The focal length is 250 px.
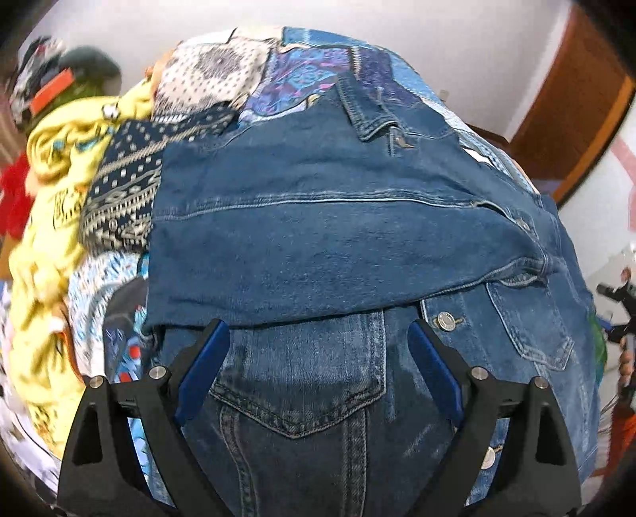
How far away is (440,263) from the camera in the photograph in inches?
7.11

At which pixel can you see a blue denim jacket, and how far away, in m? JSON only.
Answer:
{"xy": [326, 238], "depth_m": 0.181}

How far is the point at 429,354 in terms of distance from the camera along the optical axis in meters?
0.08

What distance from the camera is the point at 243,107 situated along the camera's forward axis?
1.147ft

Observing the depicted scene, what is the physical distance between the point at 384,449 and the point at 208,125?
1.376 feet

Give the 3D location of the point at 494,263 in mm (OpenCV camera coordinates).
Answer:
(159, 6, 180)

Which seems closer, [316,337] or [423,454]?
[423,454]

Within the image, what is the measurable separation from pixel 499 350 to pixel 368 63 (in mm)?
564

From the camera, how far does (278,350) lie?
14.0 centimetres

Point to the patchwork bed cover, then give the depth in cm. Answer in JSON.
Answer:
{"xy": [301, 71], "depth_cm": 38.9}

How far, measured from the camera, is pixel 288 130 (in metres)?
0.24

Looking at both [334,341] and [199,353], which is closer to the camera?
[199,353]

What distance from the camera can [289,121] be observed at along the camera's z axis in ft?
0.79

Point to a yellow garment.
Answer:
[47, 238]

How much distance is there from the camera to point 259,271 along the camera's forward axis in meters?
0.16

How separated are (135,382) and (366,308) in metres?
0.14

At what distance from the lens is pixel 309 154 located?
0.23 metres

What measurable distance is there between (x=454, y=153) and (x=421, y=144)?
58mm

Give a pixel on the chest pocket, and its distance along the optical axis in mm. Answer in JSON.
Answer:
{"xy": [301, 381], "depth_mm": 128}

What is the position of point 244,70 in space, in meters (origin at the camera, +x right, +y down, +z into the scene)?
(-0.155, -0.389, 0.383)

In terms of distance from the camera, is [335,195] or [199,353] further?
[335,195]
